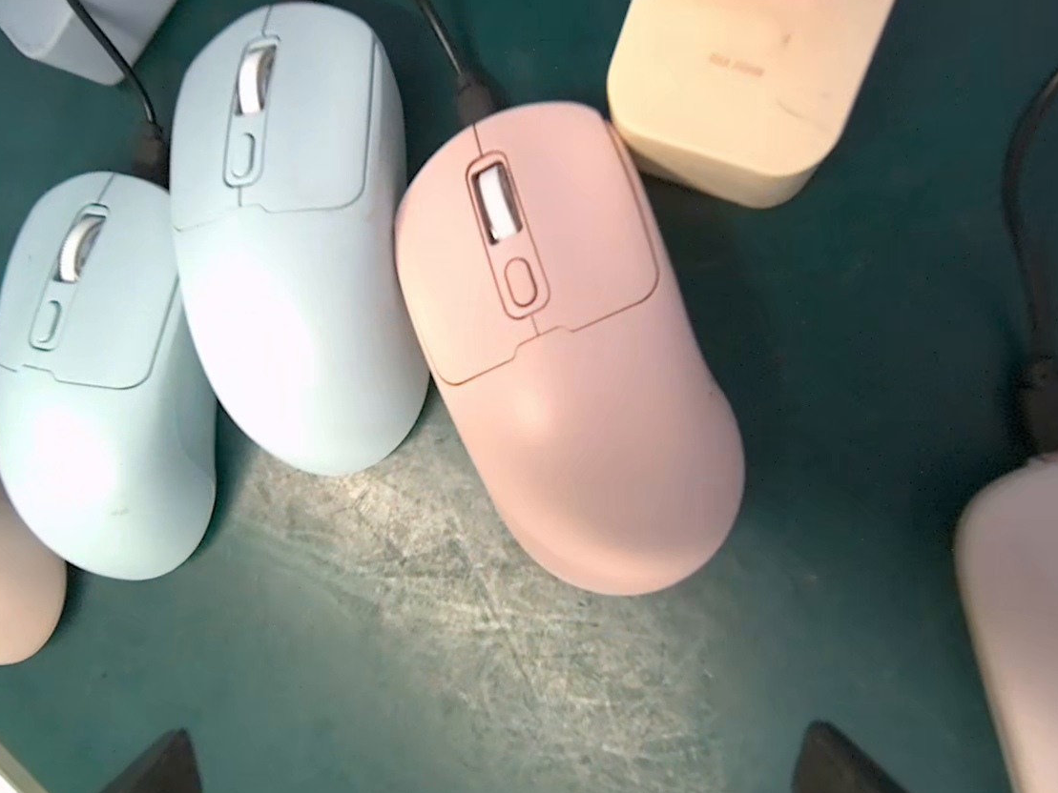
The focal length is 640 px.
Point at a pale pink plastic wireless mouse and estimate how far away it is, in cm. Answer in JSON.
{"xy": [592, 416], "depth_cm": 13.6}
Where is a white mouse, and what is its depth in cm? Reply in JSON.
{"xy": [103, 400], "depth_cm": 16.4}
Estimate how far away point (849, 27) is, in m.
0.12
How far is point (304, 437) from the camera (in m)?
0.16
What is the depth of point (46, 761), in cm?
22.3
